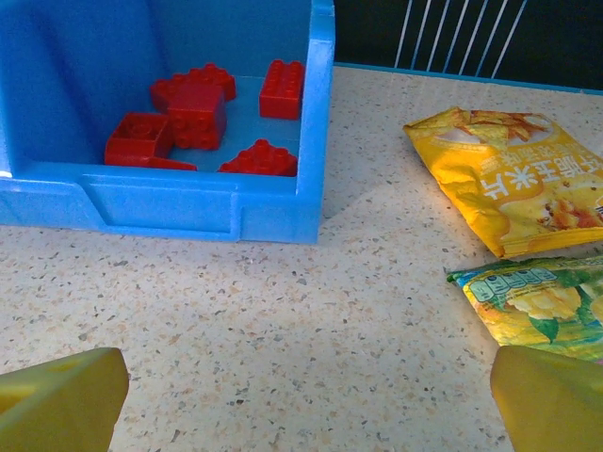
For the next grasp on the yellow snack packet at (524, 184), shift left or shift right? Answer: right
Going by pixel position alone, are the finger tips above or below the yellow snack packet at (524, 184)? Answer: below
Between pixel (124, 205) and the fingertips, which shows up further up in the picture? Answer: pixel (124, 205)
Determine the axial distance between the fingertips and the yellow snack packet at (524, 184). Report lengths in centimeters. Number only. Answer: 15.7
